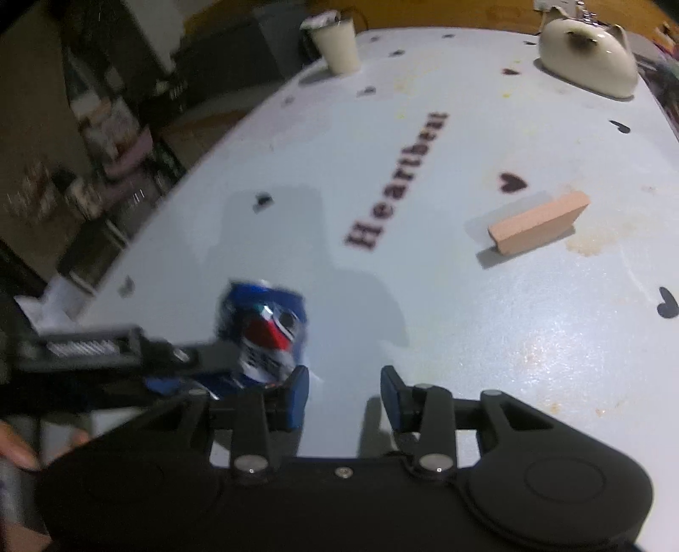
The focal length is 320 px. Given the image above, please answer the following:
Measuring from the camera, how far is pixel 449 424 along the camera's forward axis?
71 millimetres

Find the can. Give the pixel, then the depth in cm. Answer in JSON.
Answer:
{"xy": [263, 327], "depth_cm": 17.7}

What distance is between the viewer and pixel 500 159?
0.262m

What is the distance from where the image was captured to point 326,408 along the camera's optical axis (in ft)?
0.635

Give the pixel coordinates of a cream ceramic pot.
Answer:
[585, 59]

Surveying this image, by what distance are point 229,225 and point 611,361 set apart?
369 millimetres

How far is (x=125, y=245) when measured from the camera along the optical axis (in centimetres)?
162.4

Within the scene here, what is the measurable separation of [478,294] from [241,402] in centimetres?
17.2

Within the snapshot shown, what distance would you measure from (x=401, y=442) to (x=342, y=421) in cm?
4.0

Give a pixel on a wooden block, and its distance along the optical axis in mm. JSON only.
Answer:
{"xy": [539, 223], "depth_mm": 187}

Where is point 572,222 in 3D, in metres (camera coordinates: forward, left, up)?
(0.192, -0.173, 0.055)

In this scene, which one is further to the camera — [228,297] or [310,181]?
[310,181]

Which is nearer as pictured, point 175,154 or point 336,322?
point 336,322

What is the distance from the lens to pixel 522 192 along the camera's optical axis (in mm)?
234

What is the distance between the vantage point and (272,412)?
0.089 metres

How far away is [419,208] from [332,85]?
1.205ft

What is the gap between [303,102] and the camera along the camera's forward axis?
454mm

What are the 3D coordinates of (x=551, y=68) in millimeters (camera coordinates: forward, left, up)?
(324, -326, 359)

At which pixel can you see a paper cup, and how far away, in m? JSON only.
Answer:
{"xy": [337, 46], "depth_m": 0.420}

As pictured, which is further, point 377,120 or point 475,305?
point 377,120

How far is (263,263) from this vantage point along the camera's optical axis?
27.8 centimetres
